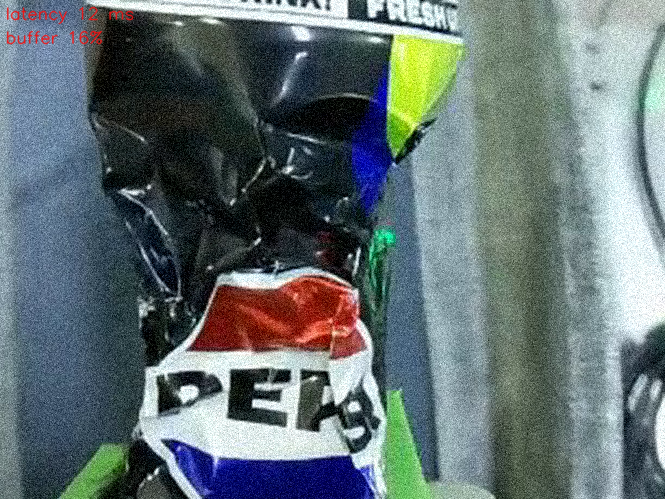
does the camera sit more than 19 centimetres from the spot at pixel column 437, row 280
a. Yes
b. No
a.
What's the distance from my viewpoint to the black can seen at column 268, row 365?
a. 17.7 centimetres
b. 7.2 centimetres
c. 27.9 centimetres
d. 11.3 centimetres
d.
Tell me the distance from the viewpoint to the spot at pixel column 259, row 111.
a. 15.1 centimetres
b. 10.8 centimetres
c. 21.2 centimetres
b.
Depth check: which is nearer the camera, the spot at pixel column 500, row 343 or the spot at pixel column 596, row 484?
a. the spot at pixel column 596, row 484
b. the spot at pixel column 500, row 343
a.
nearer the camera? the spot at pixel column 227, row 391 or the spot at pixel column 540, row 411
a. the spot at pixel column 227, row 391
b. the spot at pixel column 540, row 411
a.
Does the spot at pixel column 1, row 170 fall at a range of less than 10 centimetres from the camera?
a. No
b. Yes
a.
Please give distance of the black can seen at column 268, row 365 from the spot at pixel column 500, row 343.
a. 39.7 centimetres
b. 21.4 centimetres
b.
